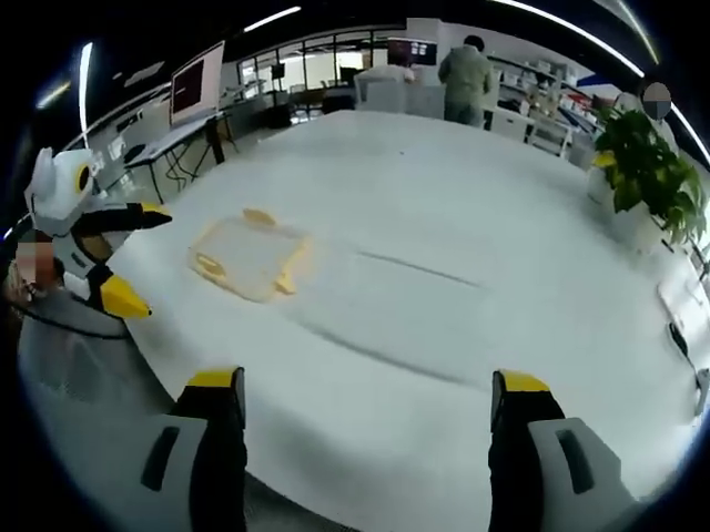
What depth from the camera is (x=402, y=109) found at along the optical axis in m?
1.193

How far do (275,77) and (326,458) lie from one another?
6.377 meters

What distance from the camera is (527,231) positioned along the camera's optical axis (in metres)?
0.304

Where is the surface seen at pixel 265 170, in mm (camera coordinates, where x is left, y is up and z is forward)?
(224, 230, 474)

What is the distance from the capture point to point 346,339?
198 millimetres

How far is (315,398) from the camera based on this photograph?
0.532ft

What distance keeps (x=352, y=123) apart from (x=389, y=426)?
91.6 centimetres

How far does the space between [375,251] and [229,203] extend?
30.2 centimetres

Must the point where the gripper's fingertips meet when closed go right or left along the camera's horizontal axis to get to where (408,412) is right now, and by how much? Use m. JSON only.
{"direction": "right", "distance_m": 0.024}

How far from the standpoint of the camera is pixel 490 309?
0.697ft

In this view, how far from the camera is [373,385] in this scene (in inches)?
6.69

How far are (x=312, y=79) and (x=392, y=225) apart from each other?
19.473 feet

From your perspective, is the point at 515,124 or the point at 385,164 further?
the point at 515,124

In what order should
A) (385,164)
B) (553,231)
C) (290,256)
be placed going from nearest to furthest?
(290,256), (553,231), (385,164)

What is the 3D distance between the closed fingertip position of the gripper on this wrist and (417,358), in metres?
0.069

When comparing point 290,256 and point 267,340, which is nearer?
point 267,340

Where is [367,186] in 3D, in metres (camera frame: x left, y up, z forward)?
(-0.009, 0.143, 0.387)

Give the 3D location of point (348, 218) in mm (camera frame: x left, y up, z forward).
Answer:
(19, 71, 319)

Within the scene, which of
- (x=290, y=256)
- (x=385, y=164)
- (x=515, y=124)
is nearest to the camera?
(x=290, y=256)

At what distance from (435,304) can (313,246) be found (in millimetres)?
158

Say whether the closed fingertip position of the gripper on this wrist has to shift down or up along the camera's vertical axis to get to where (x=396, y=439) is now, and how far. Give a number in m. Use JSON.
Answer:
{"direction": "down", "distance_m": 0.069}

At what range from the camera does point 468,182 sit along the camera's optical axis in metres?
0.409

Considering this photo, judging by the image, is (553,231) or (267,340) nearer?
(267,340)

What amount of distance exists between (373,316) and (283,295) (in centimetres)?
9.6

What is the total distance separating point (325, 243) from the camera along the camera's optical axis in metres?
0.285

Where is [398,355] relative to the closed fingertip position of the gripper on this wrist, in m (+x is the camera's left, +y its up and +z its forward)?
(-0.019, -0.017, 0.059)

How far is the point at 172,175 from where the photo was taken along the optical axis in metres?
0.751
